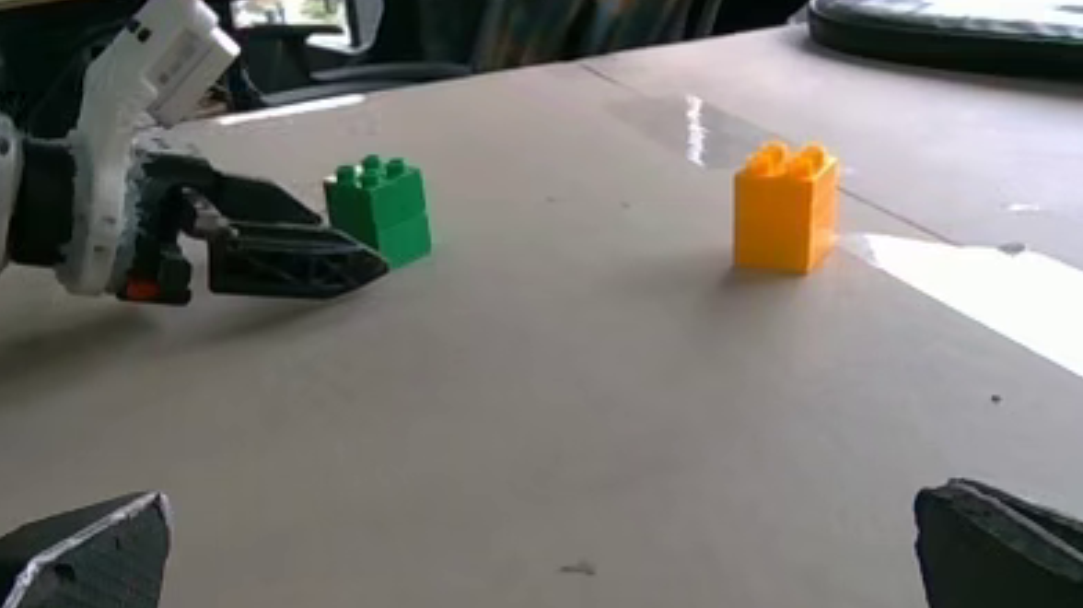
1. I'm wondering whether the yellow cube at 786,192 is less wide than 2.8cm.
No
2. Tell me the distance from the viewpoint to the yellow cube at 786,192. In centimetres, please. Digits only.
40.7
